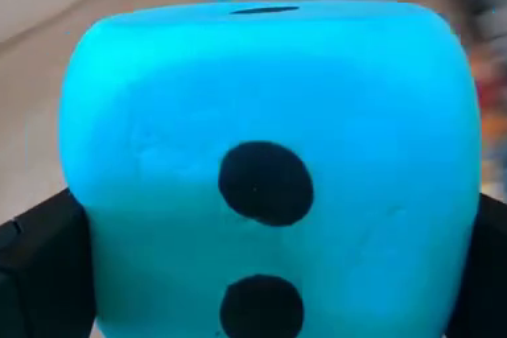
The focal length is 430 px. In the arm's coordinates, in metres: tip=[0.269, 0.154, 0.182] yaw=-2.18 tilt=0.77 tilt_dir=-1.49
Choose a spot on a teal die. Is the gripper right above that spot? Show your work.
Teal die: at (267, 176)
Where the gripper would land: (260, 181)
Offset right in the picture ≈ -0.025 m
Offset up in the picture ≈ 0.003 m
Picture right, in the arm's axes = (cos(yaw), sin(yaw)) = (cos(-2.18), sin(-2.18)) = (-0.572, -0.820)
Picture up, in the arm's axes = (-sin(yaw), cos(yaw)) = (0.820, -0.572)
Move = offset right × picture right + offset up × picture up = -0.025 × (-0.572, -0.820) + 0.003 × (0.820, -0.572) = (0.017, 0.019) m
Target = tip + move = (0.269, 0.154) + (0.017, 0.019) = (0.286, 0.173) m
Distance to move = √(0.017² + 0.019²) = 0.025 m
Lined up (within 0.02 m)? 0.025 ≥ 0.02, so no
